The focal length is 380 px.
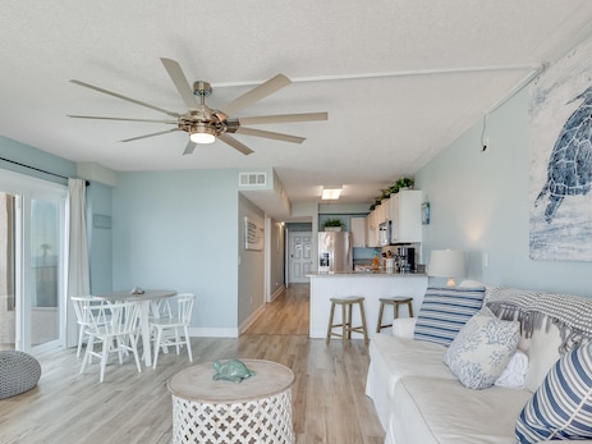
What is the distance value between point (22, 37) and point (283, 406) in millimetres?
2589

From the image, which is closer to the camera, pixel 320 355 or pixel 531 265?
pixel 531 265

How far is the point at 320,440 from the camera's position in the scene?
2.42m

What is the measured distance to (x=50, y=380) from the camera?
353 cm

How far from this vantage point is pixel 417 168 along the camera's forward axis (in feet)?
18.9

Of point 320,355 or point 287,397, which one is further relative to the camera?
point 320,355

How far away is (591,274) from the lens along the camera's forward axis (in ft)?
7.08

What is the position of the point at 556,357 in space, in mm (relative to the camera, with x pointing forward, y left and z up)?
(1839, -1216, -639)

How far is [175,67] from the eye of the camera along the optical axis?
1.95 meters

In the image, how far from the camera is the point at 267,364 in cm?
268

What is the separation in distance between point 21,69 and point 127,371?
2895 millimetres

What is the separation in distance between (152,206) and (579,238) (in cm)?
508

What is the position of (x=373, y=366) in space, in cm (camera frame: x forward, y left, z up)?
(300, -60, -114)

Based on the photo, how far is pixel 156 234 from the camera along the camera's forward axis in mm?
5627

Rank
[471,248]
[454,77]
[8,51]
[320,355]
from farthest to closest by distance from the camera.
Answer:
1. [320,355]
2. [471,248]
3. [454,77]
4. [8,51]

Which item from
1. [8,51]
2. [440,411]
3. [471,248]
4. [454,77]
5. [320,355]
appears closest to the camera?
[440,411]

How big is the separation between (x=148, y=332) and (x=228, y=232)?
6.28ft

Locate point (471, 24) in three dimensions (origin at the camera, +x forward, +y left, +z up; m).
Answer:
(2.11, -0.91, 1.03)

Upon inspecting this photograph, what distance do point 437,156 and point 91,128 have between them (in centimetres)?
397

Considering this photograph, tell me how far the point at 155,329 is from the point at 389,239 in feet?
13.2

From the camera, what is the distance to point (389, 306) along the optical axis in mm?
5396

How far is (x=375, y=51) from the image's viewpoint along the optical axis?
7.68ft

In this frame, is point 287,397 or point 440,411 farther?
point 287,397
